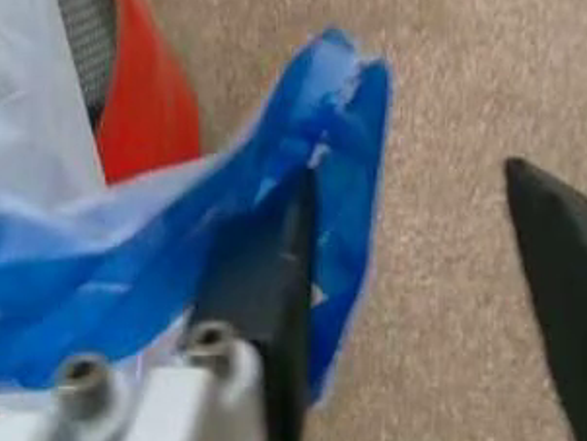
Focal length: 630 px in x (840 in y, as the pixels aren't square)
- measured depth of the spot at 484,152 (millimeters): 376
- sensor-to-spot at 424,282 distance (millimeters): 367
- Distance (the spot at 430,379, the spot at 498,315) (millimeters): 48
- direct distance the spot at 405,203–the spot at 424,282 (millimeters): 38
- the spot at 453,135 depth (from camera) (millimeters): 381
